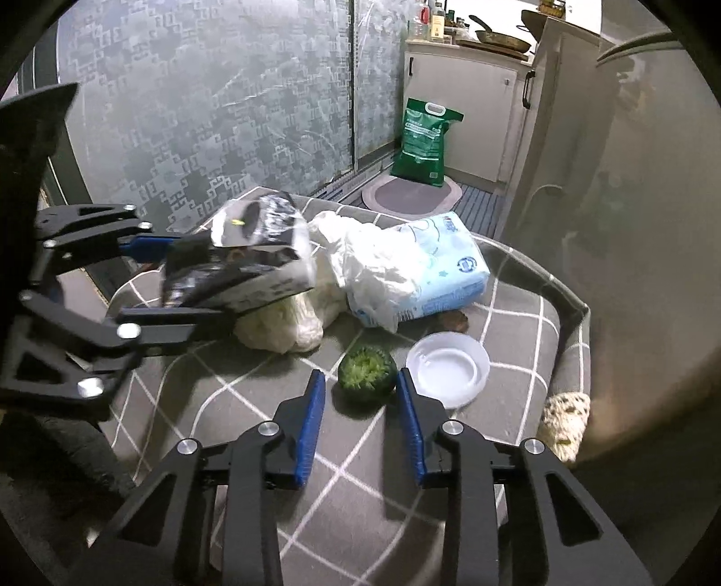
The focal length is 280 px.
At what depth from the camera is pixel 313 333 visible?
0.447 ft

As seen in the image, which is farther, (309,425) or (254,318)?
(254,318)

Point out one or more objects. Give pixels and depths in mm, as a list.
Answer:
- blue tissue pack [442, 266]: 142 mm
- crumpled white bag [374, 271]: 130 mm
- brown scrap [453, 319]: 146 mm
- green round fruit husk [367, 372]: 117 mm
- white plastic lid [449, 370]: 129 mm

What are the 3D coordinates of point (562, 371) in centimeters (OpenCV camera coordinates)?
(11.9, 4.0, 12.6)

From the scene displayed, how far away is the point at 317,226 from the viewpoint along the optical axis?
0.148m

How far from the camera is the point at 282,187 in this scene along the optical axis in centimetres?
75.2

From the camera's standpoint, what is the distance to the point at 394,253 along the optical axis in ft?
0.435

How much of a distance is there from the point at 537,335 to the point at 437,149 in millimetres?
1263

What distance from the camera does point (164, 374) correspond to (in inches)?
4.63

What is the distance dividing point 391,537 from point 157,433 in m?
0.128

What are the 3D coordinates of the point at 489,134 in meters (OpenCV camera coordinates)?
(0.605, -0.792, 1.010)

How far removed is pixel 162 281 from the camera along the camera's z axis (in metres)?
0.110

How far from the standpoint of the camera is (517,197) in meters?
0.424

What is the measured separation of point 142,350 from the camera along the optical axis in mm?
80

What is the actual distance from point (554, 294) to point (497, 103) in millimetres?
1246

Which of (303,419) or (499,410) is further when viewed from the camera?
(499,410)

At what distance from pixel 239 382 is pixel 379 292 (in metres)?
0.080

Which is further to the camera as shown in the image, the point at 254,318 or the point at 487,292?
the point at 487,292
